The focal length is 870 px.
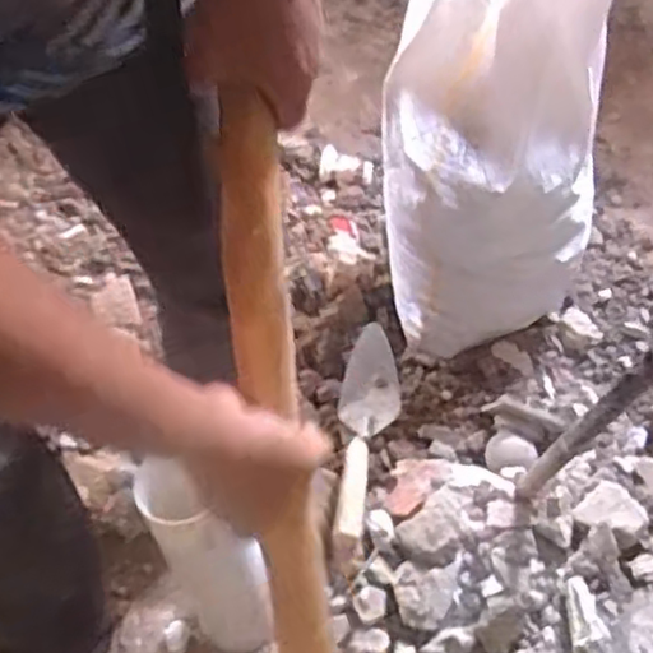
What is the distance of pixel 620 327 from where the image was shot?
3.992 feet

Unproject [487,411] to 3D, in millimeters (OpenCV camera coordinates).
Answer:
(214, 111, 1146)

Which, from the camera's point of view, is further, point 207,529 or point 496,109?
point 496,109

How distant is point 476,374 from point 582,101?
401 millimetres

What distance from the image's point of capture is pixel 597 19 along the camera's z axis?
3.115 ft

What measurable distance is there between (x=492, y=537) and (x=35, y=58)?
73.1cm

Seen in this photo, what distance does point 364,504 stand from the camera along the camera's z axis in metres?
1.04

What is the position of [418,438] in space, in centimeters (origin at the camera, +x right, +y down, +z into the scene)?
(12.0, 14.0, 111.6)

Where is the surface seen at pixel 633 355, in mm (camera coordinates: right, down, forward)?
(430, 41, 1188)

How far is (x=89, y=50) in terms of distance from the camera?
1.864 feet

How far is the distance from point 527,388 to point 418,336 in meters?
0.16

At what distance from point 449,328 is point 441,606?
359 millimetres

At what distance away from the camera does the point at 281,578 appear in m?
0.63

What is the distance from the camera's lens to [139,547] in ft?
3.58

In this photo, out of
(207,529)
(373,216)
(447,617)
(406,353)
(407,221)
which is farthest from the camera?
(373,216)

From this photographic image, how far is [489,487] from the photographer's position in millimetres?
1058

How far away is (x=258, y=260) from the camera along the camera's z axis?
0.57m

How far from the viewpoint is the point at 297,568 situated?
2.042 feet

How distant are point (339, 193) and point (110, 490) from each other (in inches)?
22.18

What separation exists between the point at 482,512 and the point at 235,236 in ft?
1.97

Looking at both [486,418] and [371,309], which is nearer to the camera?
[486,418]

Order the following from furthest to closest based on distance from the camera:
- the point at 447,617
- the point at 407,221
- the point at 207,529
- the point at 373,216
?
the point at 373,216 → the point at 407,221 → the point at 447,617 → the point at 207,529

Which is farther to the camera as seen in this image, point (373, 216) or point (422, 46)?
point (373, 216)
